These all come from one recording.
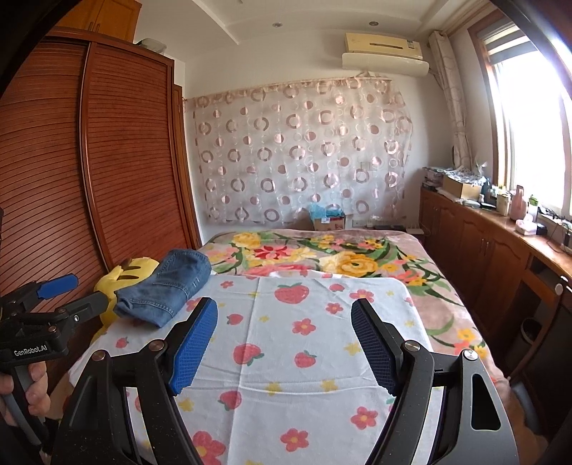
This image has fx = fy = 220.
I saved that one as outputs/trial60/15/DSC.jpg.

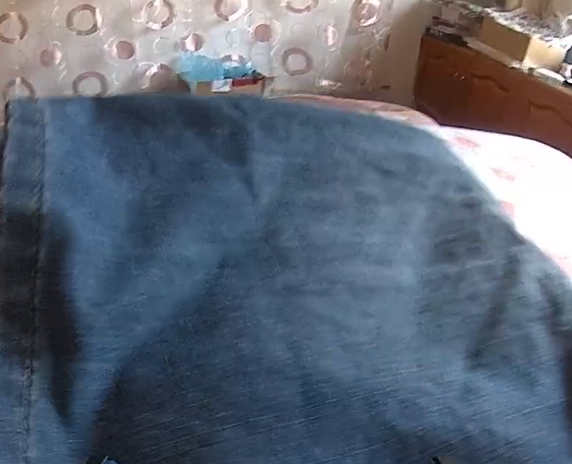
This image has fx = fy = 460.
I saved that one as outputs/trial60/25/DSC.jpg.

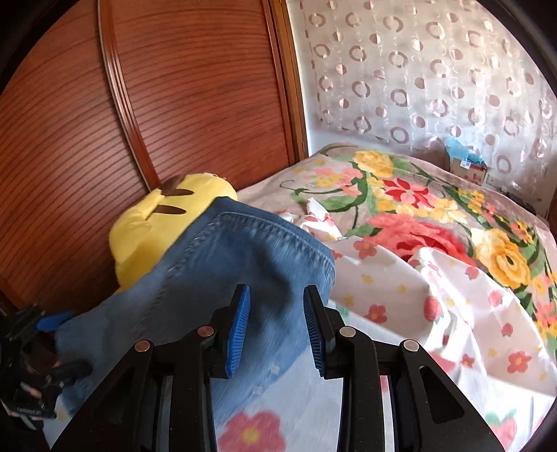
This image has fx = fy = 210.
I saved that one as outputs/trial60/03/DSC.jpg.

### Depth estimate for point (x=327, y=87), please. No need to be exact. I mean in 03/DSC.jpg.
1.5 m.

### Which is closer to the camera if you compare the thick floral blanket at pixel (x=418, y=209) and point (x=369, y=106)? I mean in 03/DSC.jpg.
The thick floral blanket at pixel (x=418, y=209).

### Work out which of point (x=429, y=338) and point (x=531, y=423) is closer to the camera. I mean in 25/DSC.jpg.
Point (x=531, y=423).

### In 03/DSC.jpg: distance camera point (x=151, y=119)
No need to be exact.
0.5 m.

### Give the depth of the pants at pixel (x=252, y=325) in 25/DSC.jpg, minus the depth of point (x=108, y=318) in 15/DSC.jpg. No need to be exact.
-0.4 m.

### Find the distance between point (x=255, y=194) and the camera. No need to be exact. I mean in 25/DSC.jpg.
0.2 m.

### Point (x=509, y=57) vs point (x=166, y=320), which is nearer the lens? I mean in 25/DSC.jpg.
Point (x=166, y=320).

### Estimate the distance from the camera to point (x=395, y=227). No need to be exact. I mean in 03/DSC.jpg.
0.6 m.

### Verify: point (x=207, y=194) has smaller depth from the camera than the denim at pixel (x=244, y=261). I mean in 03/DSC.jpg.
No.

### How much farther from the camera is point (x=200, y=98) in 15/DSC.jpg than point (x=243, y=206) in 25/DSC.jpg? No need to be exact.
1.7 m.

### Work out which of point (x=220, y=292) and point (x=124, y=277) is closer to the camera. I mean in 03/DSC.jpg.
Point (x=220, y=292).

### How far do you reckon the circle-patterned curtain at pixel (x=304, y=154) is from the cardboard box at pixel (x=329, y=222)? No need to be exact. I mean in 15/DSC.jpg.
0.7 m.

